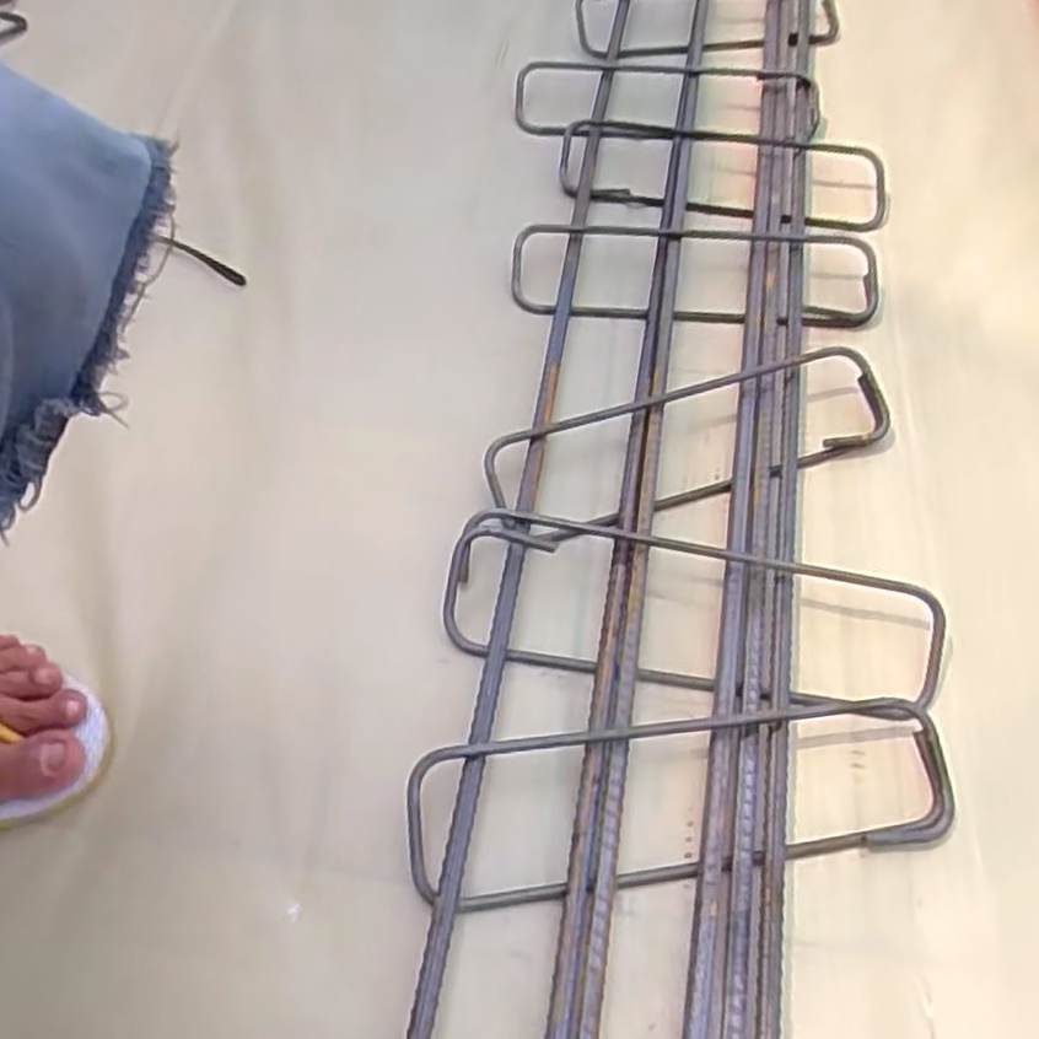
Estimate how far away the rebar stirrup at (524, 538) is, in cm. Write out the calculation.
Endpoints: (446, 576), (945, 636)
Physical span ~ 31.0 cm
Apparent span = sqrt((945 - 446)**2 + (636 - 576)**2) = 503 px
Focal length ~ 910 px
Distance from the camera = focal length * physical span / apparent span = 910 * 31.0 / 503 = 56.1 cm
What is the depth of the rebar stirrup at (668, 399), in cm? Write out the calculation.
Endpoints: (491, 496), (882, 391)
Physical span ~ 29.1 cm
Apparent span = sqrt((882 - 491)**2 + (496 - 391)**2) = 405 px
Distance from the camera = focal length * physical span / apparent span = 910 * 29.1 / 405 = 65.4 cm
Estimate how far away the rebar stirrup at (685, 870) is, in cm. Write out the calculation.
Endpoints: (406, 836), (947, 767)
Physical span ~ 30.0 cm
Apparent span = sqrt((947 - 406)**2 + (836 - 767)**2) = 545 px
Distance from the camera = focal length * physical span / apparent span = 910 * 30.0 / 545 = 50.1 cm
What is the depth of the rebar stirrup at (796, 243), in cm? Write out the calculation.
Endpoints: (510, 268), (879, 283)
Physical span ~ 31.2 cm
Apparent span = sqrt((879 - 510)**2 + (283 - 268)**2) = 369 px
Distance from the camera = focal length * physical span / apparent span = 910 * 31.2 / 369 = 76.9 cm
